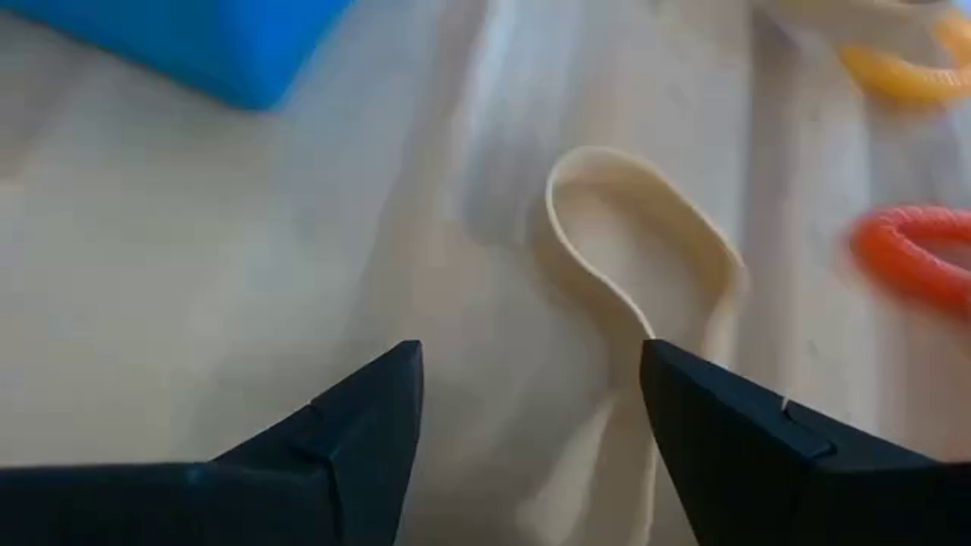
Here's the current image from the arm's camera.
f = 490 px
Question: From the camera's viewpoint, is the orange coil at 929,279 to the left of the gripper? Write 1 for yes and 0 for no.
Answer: 0

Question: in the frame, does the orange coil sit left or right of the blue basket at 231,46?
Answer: right

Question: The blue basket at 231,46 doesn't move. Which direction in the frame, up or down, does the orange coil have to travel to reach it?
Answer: up

